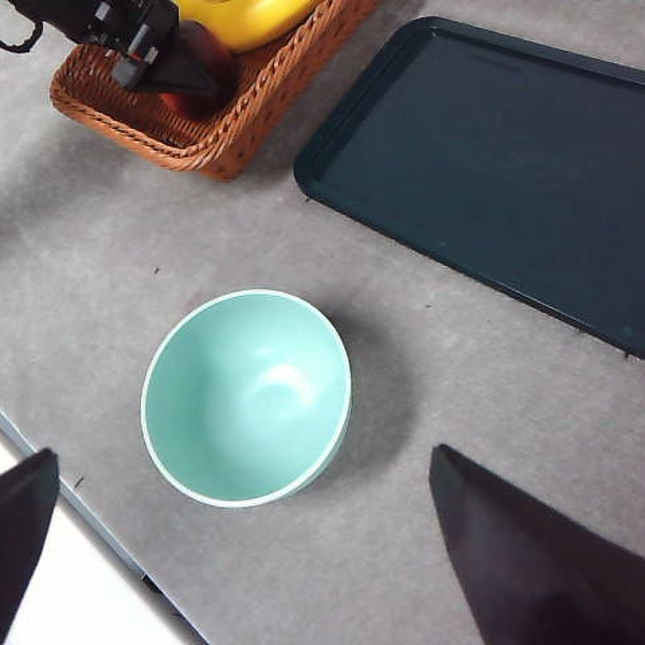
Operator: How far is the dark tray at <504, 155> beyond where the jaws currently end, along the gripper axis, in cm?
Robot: approximately 28.8 centimetres
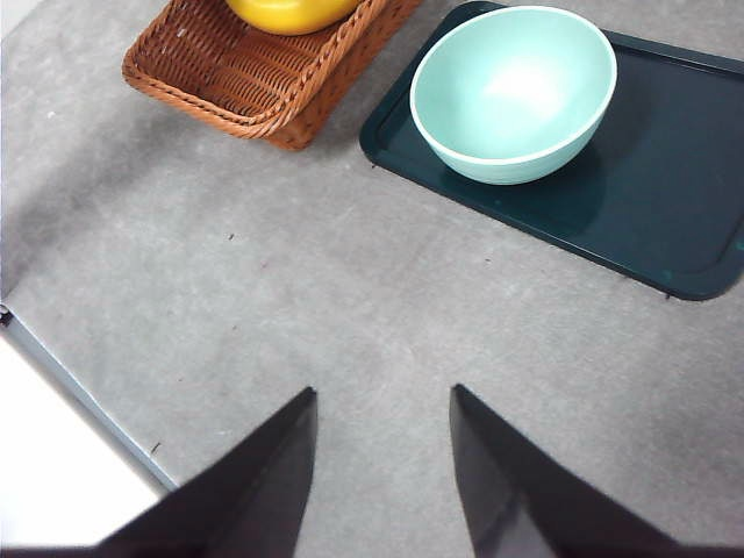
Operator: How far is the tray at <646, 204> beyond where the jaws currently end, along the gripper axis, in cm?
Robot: approximately 20.7 centimetres
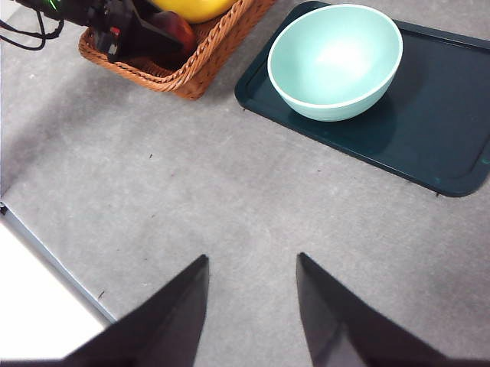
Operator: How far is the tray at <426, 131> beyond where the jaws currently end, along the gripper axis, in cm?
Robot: approximately 21.0 centimetres
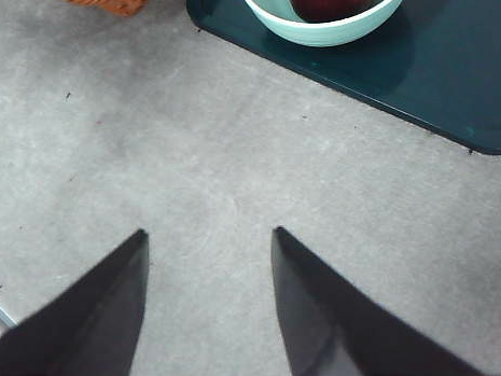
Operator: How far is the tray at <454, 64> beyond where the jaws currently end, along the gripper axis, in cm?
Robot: approximately 20.8 centimetres
